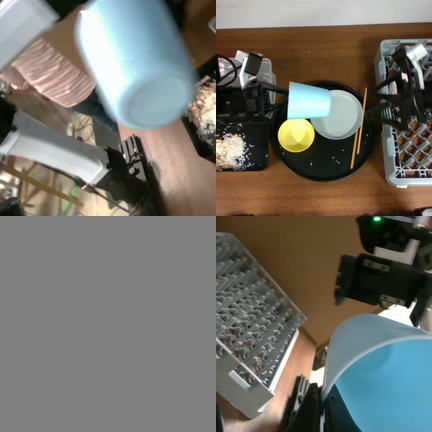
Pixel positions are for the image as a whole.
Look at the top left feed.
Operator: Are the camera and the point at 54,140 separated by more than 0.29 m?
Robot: Yes
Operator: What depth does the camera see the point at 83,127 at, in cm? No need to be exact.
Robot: 278 cm.
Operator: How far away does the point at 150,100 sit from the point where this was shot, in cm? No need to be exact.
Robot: Roughly 15 cm.
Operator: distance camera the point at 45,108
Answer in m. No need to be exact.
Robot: About 2.88 m.
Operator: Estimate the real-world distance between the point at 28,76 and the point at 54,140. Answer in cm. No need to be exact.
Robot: Close to 82 cm.
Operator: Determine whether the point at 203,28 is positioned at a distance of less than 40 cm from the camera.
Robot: No
